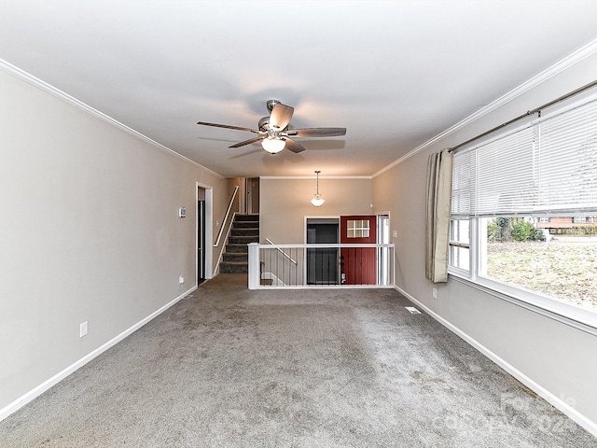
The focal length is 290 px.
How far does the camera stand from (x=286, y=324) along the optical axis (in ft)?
12.8

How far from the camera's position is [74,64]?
2084mm

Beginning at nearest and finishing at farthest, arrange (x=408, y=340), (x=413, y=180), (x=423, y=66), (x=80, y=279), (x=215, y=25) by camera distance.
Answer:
(x=215, y=25) < (x=423, y=66) < (x=80, y=279) < (x=408, y=340) < (x=413, y=180)

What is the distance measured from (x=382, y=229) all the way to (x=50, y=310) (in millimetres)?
6383

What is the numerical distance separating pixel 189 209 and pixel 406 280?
13.5 feet

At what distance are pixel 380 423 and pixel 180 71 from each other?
2874mm

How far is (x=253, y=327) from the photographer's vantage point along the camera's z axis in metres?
3.80

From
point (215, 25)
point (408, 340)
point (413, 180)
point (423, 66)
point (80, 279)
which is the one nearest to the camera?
point (215, 25)

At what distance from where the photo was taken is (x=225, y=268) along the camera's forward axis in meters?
7.38

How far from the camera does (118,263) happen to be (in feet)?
11.0

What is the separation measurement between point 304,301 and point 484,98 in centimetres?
369

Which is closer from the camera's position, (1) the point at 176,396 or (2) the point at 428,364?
(1) the point at 176,396

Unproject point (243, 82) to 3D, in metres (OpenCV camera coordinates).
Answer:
(-0.44, -1.13, 2.34)

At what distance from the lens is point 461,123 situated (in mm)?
3348

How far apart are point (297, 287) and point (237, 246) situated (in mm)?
2821

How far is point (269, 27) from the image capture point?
66.0 inches

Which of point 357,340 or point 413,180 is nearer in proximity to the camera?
point 357,340

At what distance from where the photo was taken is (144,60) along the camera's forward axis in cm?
201

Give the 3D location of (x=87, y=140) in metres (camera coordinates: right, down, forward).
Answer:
(-2.07, -0.82, 2.88)

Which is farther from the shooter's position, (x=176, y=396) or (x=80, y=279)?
(x=80, y=279)

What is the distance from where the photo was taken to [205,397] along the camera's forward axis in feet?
7.55

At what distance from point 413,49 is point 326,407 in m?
2.56

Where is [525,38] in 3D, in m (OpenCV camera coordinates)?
(1.39, -1.14, 1.80)
